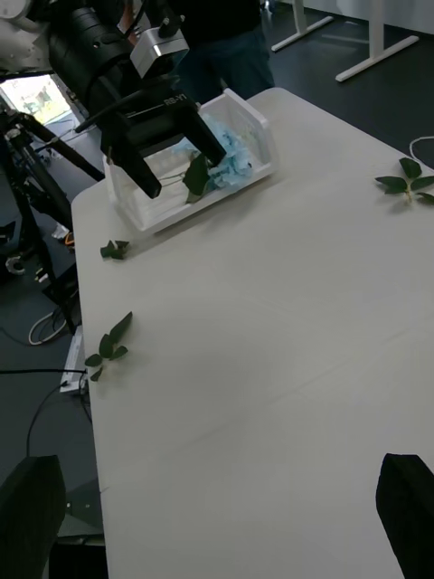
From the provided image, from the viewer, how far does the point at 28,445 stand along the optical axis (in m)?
1.547

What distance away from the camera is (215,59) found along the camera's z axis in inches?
45.37

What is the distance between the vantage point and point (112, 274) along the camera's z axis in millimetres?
794

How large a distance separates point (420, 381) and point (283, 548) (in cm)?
25.2

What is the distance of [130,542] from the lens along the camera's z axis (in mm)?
441

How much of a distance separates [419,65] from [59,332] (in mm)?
2739

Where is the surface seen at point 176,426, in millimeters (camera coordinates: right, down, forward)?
(-52, 197, 515)

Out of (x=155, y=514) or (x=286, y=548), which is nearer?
(x=286, y=548)

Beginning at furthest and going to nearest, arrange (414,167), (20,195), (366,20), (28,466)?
(366,20) > (20,195) > (414,167) > (28,466)

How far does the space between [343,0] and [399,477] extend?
4.013m

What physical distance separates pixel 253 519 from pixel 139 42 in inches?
20.18

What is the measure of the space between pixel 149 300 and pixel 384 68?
2.607m

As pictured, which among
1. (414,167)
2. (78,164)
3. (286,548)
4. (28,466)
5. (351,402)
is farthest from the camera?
(78,164)

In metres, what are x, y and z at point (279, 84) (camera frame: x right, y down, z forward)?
(0.537, -1.645, 2.812)

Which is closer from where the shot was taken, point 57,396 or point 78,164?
point 78,164

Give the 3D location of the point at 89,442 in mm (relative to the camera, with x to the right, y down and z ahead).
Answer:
(-503, 624, 1449)

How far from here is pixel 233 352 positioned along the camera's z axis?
0.557 meters

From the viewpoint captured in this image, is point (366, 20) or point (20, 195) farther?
point (366, 20)

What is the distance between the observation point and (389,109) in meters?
2.080

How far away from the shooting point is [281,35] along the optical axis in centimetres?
339.1

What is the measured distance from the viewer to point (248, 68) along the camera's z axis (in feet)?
3.799

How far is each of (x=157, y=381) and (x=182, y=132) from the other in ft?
1.223

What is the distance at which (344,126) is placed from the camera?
2.703 ft
